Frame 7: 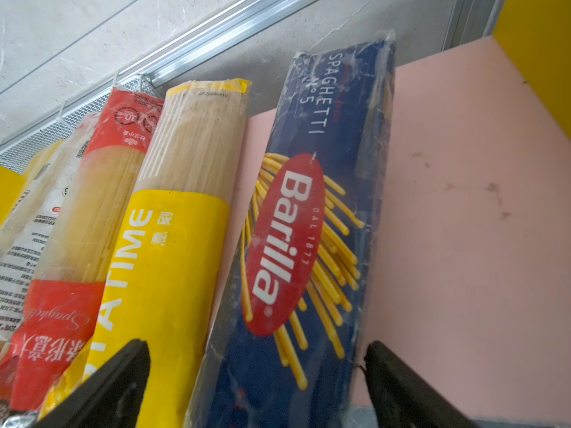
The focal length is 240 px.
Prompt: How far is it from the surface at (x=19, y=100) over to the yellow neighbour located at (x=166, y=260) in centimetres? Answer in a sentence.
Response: The 3D distance between the surface at (x=19, y=100) and the yellow neighbour located at (x=166, y=260) comes to 41.6 centimetres.

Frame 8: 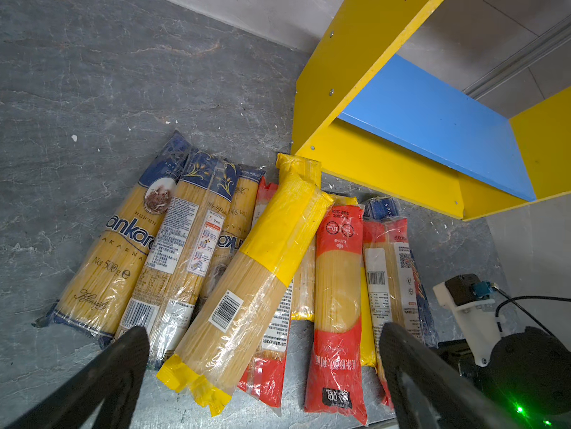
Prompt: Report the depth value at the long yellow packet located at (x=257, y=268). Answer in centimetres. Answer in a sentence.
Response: The depth of the long yellow packet located at (x=257, y=268) is 30.6 centimetres.

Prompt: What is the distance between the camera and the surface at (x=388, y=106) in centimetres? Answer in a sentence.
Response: The camera sees the surface at (x=388, y=106) at a depth of 40.6 centimetres.

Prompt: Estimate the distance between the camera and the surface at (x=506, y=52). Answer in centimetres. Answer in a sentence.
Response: The surface at (x=506, y=52) lies at roughly 68.8 centimetres from the camera.

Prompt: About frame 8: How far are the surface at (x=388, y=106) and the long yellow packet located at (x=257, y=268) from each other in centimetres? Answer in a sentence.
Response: The segment joining the surface at (x=388, y=106) and the long yellow packet located at (x=257, y=268) has a length of 32.5 centimetres.

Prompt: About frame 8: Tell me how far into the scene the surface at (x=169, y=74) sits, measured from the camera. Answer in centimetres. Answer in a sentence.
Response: The range from the camera to the surface at (x=169, y=74) is 40.5 centimetres.

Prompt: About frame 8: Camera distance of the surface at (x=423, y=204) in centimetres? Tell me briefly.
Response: The depth at the surface at (x=423, y=204) is 59.7 centimetres.

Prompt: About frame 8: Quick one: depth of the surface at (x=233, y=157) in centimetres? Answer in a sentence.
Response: Relative to the camera, the surface at (x=233, y=157) sits at a depth of 41.6 centimetres.

